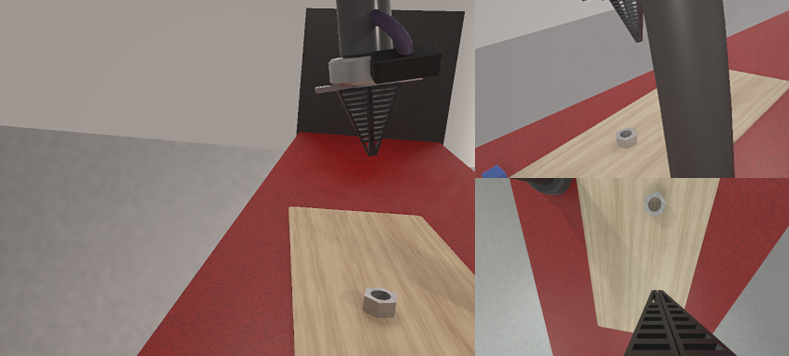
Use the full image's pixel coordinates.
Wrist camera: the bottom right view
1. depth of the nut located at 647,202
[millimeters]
Approx. 197 millimeters.
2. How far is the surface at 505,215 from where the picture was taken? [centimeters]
Approx. 108.1 centimeters.
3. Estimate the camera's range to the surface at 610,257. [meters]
Approx. 0.270 meters.
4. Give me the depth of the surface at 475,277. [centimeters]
Approx. 152.7 centimeters.
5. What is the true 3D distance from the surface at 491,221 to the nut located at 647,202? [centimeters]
Approx. 164.4 centimeters.
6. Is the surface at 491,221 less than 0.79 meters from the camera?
No.
